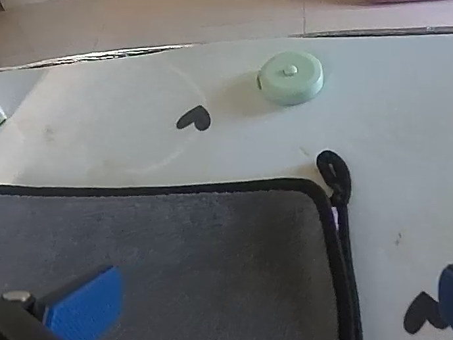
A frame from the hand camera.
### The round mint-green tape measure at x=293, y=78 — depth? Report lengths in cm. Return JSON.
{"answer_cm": 37.6}

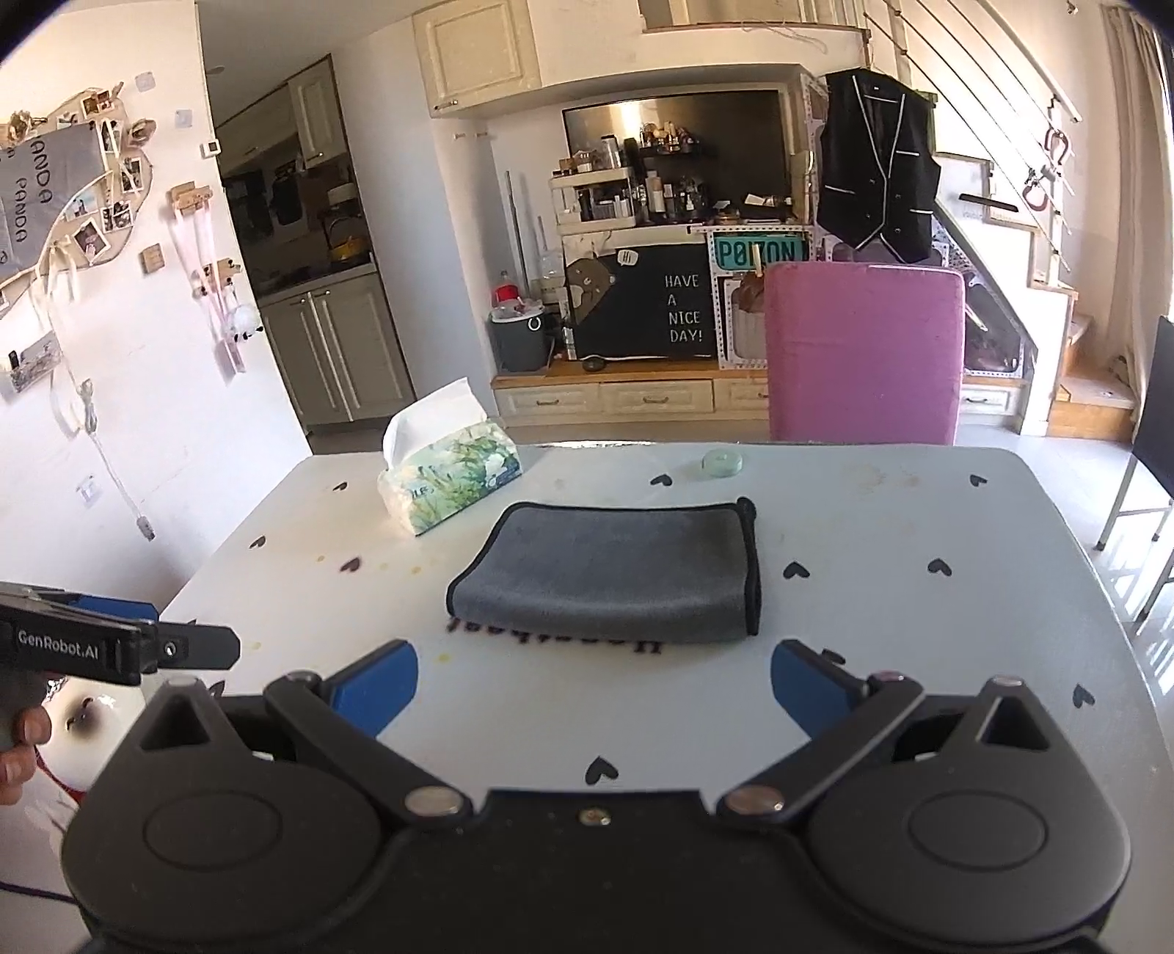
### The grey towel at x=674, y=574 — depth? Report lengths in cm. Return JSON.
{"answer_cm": 52.4}

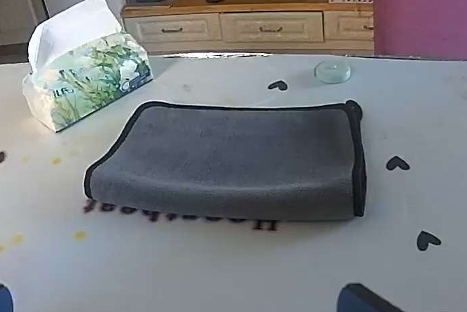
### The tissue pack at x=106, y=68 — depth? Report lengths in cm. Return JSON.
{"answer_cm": 69.5}

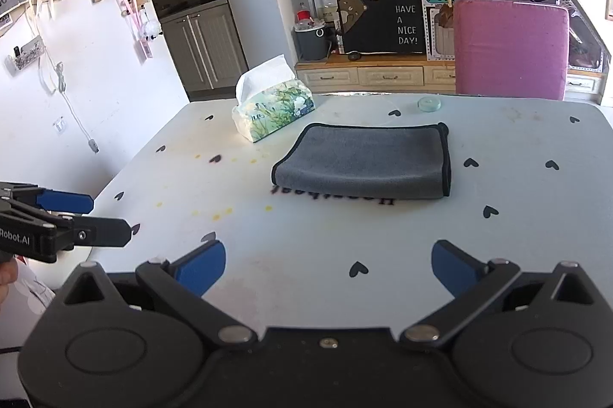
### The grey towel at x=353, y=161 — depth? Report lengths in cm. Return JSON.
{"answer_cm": 55.7}

